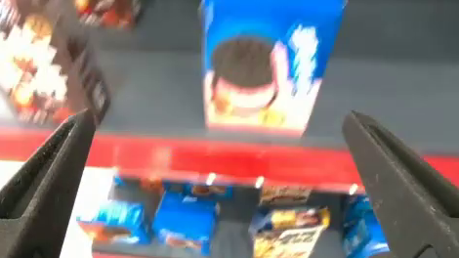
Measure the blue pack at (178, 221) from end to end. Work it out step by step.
Actual size ~ 11.2 cm
Edge pixels: (155, 216), (214, 229)
Size in pixels = sqrt((214 - 155)**2 + (229 - 216)**2) = 60 px
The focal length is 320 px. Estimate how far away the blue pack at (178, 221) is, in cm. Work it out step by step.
Depth = focal length * actual size / size in pixels = 320 * 11.2 / 60 = 59.7 cm
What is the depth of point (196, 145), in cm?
30.3
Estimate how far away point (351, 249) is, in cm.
58.4
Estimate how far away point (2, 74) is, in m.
0.28
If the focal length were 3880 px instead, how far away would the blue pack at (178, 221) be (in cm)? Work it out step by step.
Depth = focal length * actual size / size in pixels = 3880 * 11.2 / 60 = 724.3 cm
